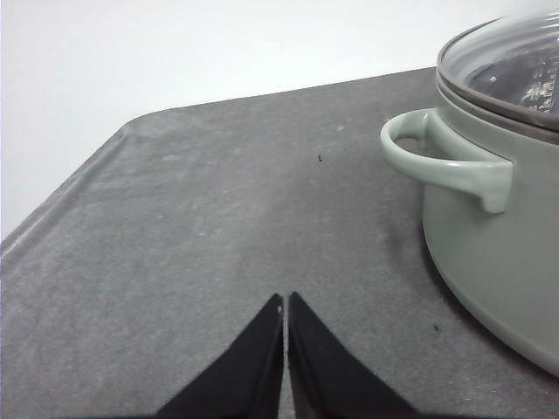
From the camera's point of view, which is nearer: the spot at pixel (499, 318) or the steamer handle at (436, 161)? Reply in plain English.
Out of the spot at pixel (499, 318) and the steamer handle at (436, 161), closest to the camera is the steamer handle at (436, 161).
